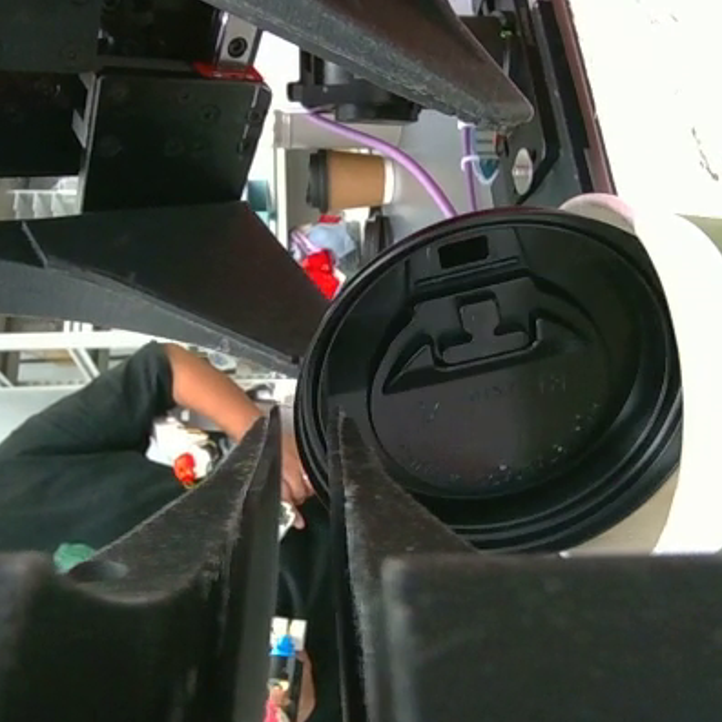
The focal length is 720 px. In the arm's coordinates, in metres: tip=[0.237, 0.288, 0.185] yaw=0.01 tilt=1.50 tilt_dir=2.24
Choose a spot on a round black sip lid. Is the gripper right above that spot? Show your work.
Round black sip lid: pixel (496, 354)
Going straight down, the gripper lands at: (647, 418)
Offset right in the picture ≈ -0.010 m
Offset up in the picture ≈ 0.015 m
Picture right, in the arm's axes = (cos(yaw), sin(yaw)) = (cos(0.01), sin(0.01)) = (1.000, 0.010)
Picture up, in the arm's axes = (-sin(yaw), cos(yaw)) = (-0.010, 1.000)
Move = offset right × picture right + offset up × picture up = -0.010 × (1.000, 0.010) + 0.015 × (-0.010, 1.000) = (-0.010, 0.015) m
Goal = tip + move = (0.237, 0.288) + (-0.010, 0.015) = (0.227, 0.303) m
Distance to move = √((-0.010)² + 0.015²) = 0.018 m
Lined up (within 0.02 m)? 0.018 < 0.02, so yes
